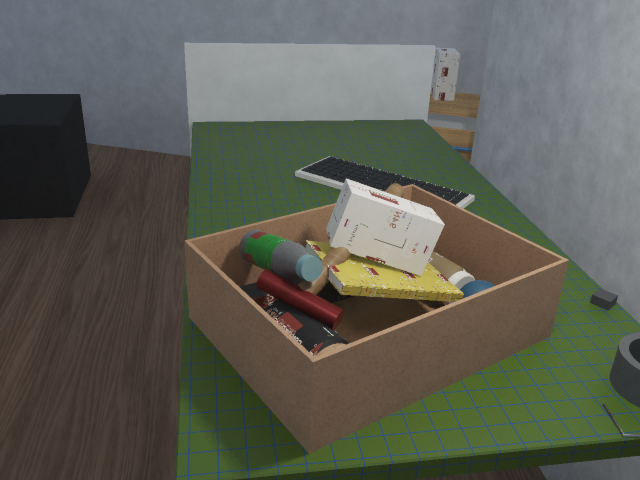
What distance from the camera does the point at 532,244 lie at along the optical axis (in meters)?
0.860

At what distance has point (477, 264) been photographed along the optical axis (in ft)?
3.129

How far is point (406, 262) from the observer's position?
2.754 ft

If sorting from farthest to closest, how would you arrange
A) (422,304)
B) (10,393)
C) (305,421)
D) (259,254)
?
(10,393)
(422,304)
(259,254)
(305,421)

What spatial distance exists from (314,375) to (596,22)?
40.34 inches

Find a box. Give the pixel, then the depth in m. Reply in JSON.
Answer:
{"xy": [384, 227], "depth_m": 0.820}

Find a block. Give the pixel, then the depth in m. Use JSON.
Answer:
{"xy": [603, 299], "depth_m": 0.943}

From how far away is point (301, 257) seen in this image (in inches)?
29.79

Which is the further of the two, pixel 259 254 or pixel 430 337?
pixel 259 254

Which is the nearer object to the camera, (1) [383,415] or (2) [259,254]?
(1) [383,415]

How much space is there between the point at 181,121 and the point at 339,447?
116.43 inches

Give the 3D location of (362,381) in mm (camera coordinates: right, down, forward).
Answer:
(45, 149, 673)

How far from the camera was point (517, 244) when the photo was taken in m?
0.881

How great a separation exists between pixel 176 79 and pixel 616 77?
252.4 centimetres

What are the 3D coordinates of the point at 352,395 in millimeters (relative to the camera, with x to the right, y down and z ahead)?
(34, 164, 672)

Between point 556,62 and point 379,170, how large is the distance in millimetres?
469

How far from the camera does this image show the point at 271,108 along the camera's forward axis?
1730 mm

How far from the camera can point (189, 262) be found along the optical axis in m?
0.835

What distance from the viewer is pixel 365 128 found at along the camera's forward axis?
171.7 cm
